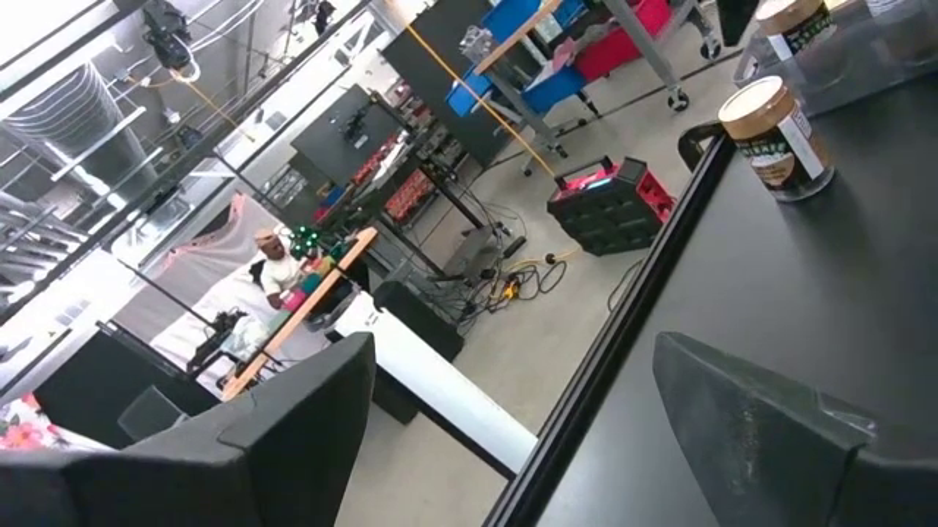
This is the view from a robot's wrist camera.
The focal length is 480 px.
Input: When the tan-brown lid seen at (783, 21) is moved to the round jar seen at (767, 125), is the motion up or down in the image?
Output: Down
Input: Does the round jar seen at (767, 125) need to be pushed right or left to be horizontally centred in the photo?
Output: Left
